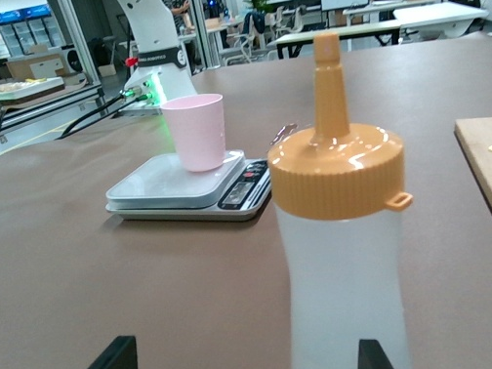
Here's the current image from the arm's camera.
If a plan requires the pink cup seen at (193, 116) to be left of the gripper in the camera view, is that requirement met? yes
To crop away whatever lies beyond the bottle seen at (337, 170), on the side opposite the pink cup seen at (193, 116), which edge of the image would you trim, right or left? right
Assuming they are the same real size, which would fill less of this camera's frame, the bottle seen at (337, 170) or the pink cup seen at (193, 116)? the pink cup
